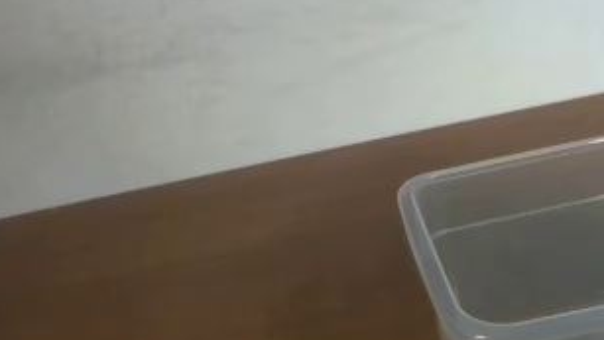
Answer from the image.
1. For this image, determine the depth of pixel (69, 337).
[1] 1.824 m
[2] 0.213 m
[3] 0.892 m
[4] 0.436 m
[4] 0.436 m
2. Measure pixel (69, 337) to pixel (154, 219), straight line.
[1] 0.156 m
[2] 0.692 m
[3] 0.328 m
[1] 0.156 m
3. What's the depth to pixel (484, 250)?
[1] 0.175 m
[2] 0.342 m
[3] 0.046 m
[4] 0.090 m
[2] 0.342 m
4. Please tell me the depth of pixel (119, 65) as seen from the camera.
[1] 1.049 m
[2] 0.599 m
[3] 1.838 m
[2] 0.599 m
